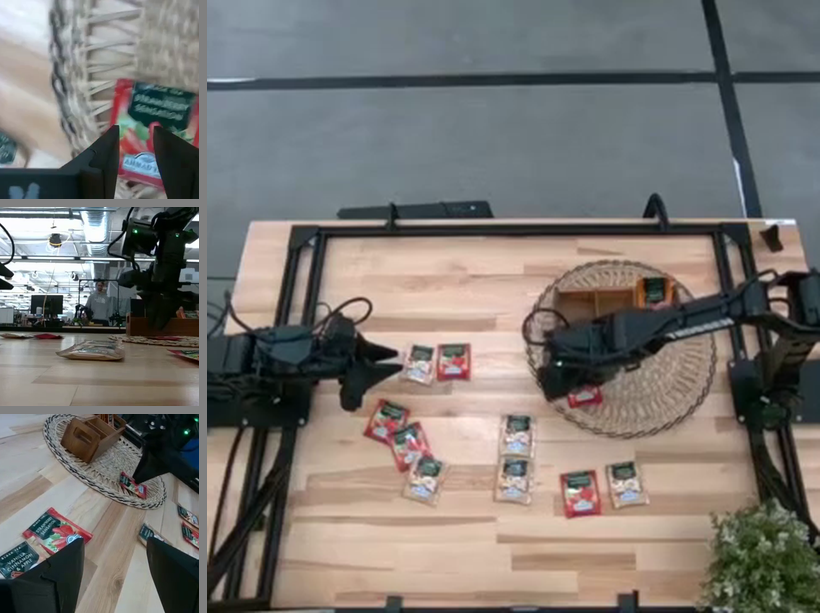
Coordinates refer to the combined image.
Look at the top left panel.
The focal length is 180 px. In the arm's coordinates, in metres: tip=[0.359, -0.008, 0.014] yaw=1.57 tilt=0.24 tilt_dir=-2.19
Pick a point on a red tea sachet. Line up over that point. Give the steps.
Red tea sachet: pixel (168, 110)
Where the gripper would land: (139, 124)
Offset right in the image ≈ 0.019 m
Offset up in the image ≈ 0.009 m
Image right, in the arm's axes = (cos(yaw), sin(yaw)) = (cos(1.57), sin(1.57)) = (0.001, 1.000)
Image up, in the arm's axes = (-sin(yaw), cos(yaw)) = (-1.000, 0.001)
Move = offset right × image right + offset up × image up = 0.019 × (0.001, 1.000) + 0.009 × (-1.000, 0.001) = (-0.009, 0.019) m
Goal = tip + move = (0.359, -0.008) + (-0.009, 0.019) = (0.350, 0.011) m
Length of the move = √((-0.009)² + 0.019²) = 0.021 m
Already lined up (within 0.02 m)? 0.021 ≥ 0.02, so no
